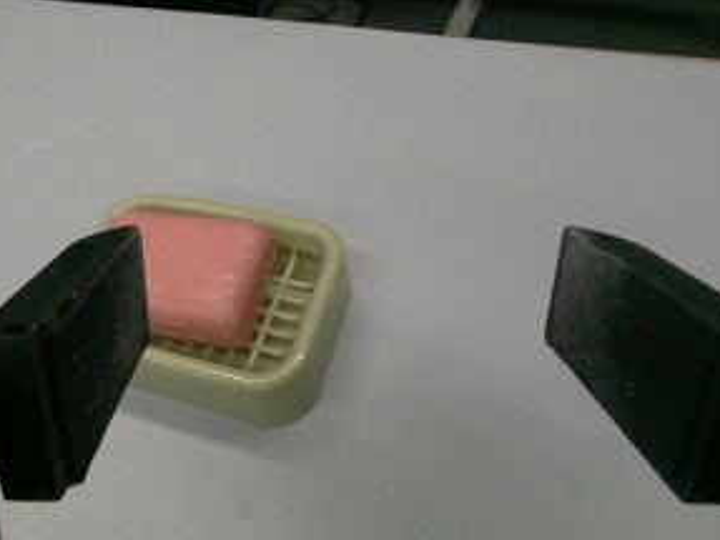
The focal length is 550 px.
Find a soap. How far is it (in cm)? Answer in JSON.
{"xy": [199, 275], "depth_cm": 22.2}
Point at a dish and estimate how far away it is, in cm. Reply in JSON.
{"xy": [304, 352], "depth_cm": 20.9}
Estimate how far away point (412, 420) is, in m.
0.218
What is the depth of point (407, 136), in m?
0.325
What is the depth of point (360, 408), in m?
0.224
